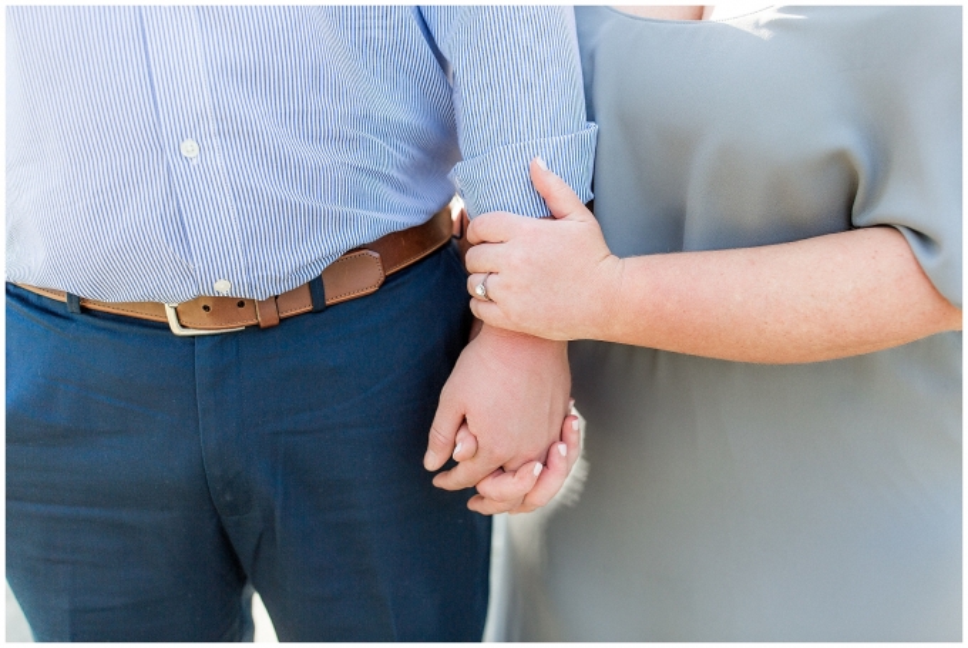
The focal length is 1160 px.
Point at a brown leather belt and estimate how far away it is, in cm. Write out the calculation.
Position in the image: (296, 299)
Opposite edges: (23, 286), (454, 231)
Apparent size = √((454 − 23)² + (286 − 231)²) = 434 px
True size ≈ 35.2 cm
Depth = focal length × true size / apparent size = 1160 × 35.2 / 434 = 94.1 cm
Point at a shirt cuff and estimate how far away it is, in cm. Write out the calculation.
Position in the image: (516, 178)
Opposite edges: (459, 192), (594, 153)
Apparent size = √((594 − 459)² + (192 − 153)²) = 141 px
True size ≈ 10.8 cm
Depth = focal length × true size / apparent size = 1160 × 10.8 / 141 = 88.9 cm
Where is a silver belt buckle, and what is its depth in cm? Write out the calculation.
Position in the image: (190, 332)
Opposite edges: (165, 315), (244, 329)
Apparent size = √((244 − 165)² + (329 − 315)²) = 80 px
True size ≈ 6.3 cm
Depth = focal length × true size / apparent size = 1160 × 6.3 / 80 = 91.3 cm
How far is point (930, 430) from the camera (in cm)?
87.3
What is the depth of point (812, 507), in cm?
91.1
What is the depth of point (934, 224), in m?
0.77
